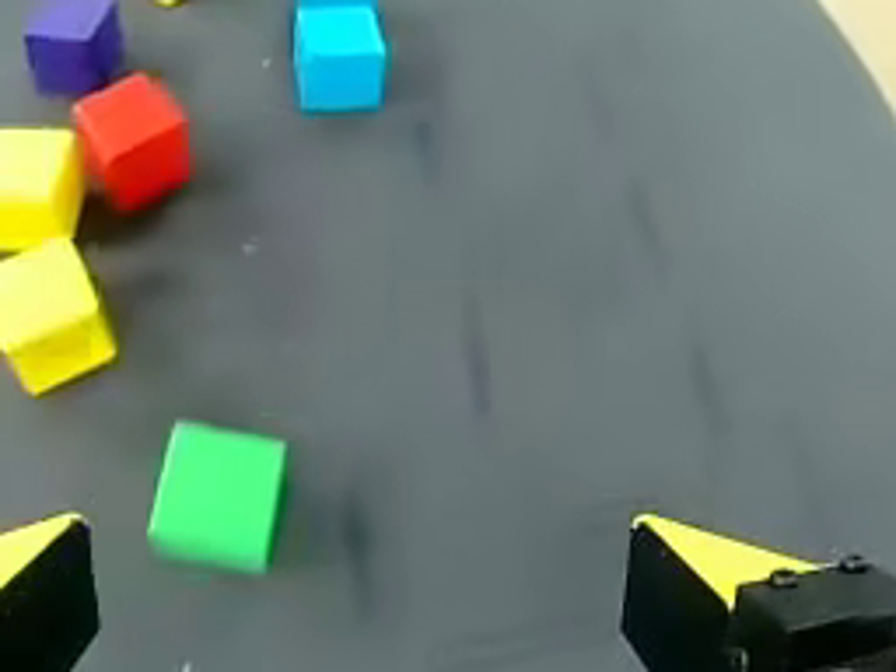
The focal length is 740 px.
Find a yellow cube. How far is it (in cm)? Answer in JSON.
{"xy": [40, 302], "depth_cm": 19.3}
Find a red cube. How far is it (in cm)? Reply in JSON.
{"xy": [127, 120], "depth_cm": 23.4}
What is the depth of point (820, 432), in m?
0.24
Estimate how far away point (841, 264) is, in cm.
28.4
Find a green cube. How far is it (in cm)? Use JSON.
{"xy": [218, 477], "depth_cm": 17.5}
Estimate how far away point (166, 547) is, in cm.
17.5
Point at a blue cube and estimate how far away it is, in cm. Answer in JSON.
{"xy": [337, 40], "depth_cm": 26.7}
